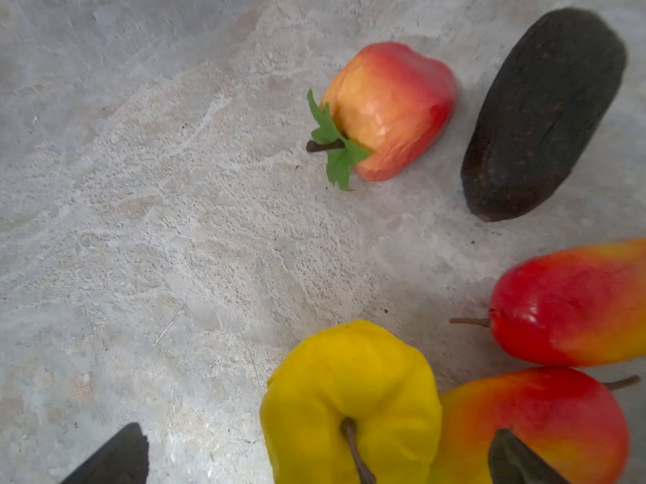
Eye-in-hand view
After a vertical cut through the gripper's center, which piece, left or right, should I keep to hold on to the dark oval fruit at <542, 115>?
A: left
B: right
B
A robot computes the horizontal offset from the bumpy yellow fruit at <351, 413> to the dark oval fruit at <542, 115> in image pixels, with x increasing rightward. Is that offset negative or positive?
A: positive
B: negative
A
